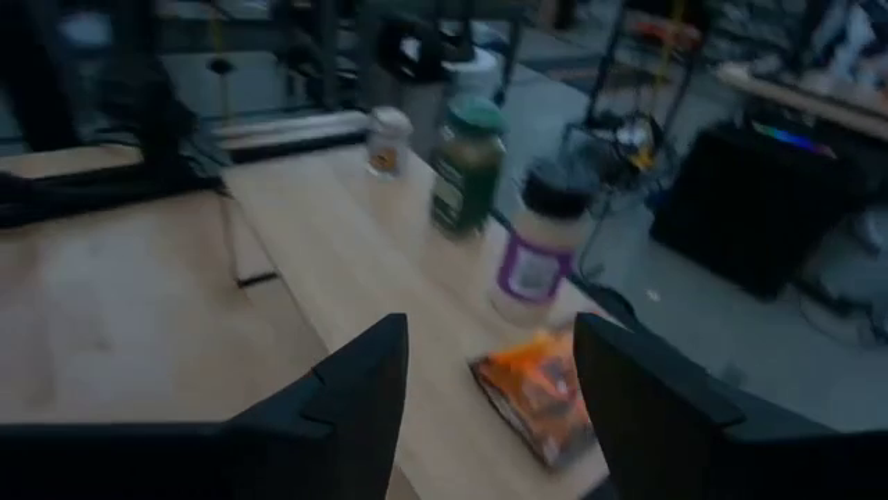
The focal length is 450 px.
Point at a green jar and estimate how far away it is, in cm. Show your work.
Pixel: (469, 150)
Opposite edges: (448, 234), (483, 98)
Size in pixels = sqrt((483 - 448)**2 + (234 - 98)**2) = 140 px
True size ~ 11.4 cm
Distance = focal length * true size / size in pixels = 450 * 11.4 / 140 = 36.6 cm
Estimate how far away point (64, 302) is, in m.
0.46
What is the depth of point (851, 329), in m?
1.86
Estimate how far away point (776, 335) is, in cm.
177.2
